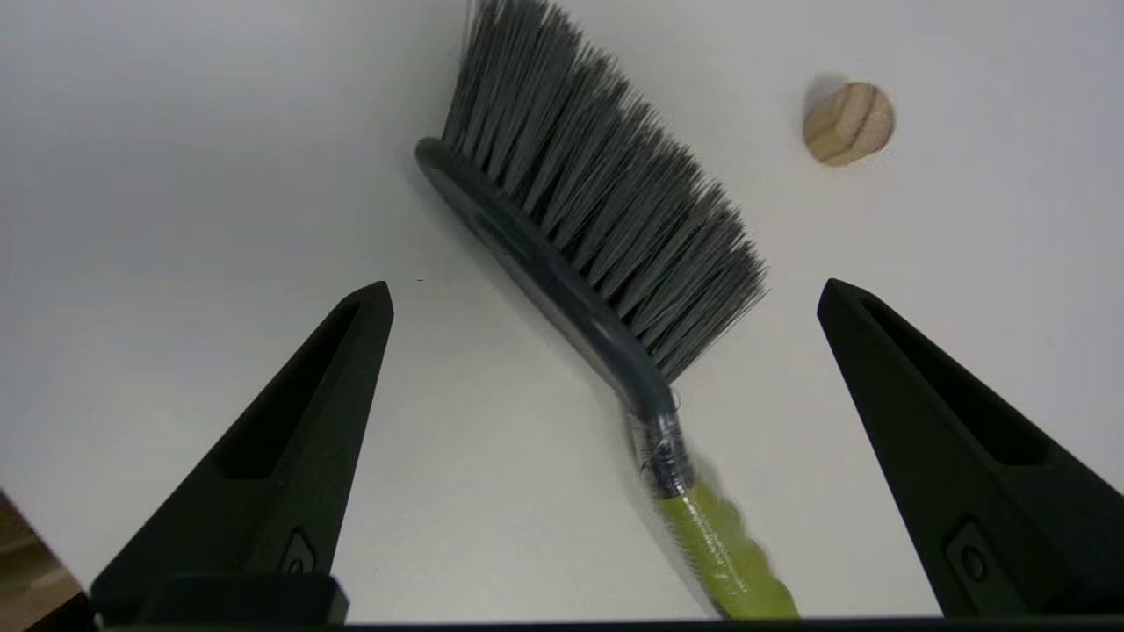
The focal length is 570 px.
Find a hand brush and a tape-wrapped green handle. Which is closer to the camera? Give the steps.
Hand brush: pixel (580, 191), depth ≈ 19.3 cm
Tape-wrapped green handle: pixel (751, 595), depth ≈ 22.3 cm
Compare the depths: 19.3 < 22.3
Closer to the camera: hand brush
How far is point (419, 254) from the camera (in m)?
0.225
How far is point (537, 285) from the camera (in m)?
0.197
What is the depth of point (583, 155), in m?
0.190
